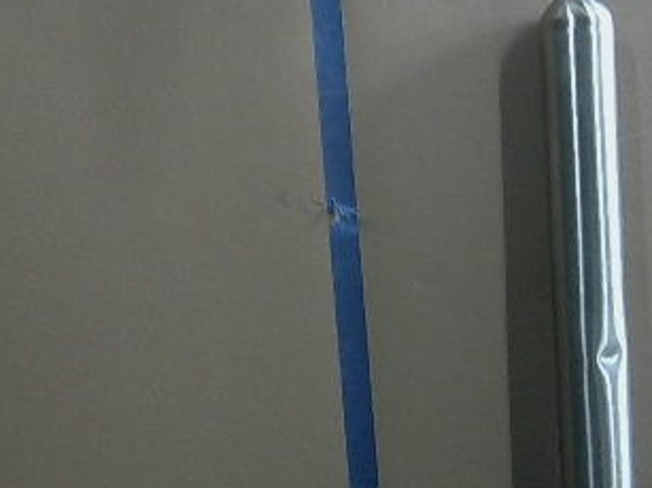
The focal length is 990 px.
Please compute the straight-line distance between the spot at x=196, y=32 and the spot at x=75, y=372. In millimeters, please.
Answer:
Going straight from the spot at x=196, y=32 to the spot at x=75, y=372 covers 117 millimeters.
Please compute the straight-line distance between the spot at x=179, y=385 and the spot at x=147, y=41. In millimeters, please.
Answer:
Going straight from the spot at x=179, y=385 to the spot at x=147, y=41 covers 113 millimeters.
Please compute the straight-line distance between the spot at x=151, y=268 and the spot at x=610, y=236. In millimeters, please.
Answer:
Going straight from the spot at x=151, y=268 to the spot at x=610, y=236 covers 151 millimeters.
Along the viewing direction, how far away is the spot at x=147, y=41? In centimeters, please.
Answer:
The distance between the lens and the spot at x=147, y=41 is 32.1 centimeters.
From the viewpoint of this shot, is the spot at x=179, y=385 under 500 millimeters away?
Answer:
yep
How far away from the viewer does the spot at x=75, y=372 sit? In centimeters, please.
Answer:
The spot at x=75, y=372 sits 33.5 centimeters from the camera.
